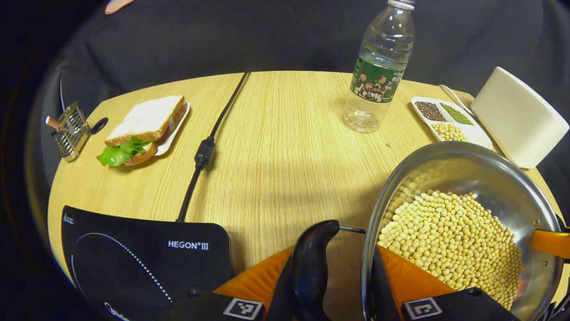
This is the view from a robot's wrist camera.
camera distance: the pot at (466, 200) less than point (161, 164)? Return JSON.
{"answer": true}

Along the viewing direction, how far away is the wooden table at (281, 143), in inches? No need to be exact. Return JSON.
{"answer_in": 10}

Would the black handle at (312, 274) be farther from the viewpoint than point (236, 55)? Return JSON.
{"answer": false}

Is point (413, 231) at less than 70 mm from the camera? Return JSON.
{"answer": false}

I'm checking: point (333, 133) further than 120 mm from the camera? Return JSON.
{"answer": true}

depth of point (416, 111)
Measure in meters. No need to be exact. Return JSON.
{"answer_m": 0.29}

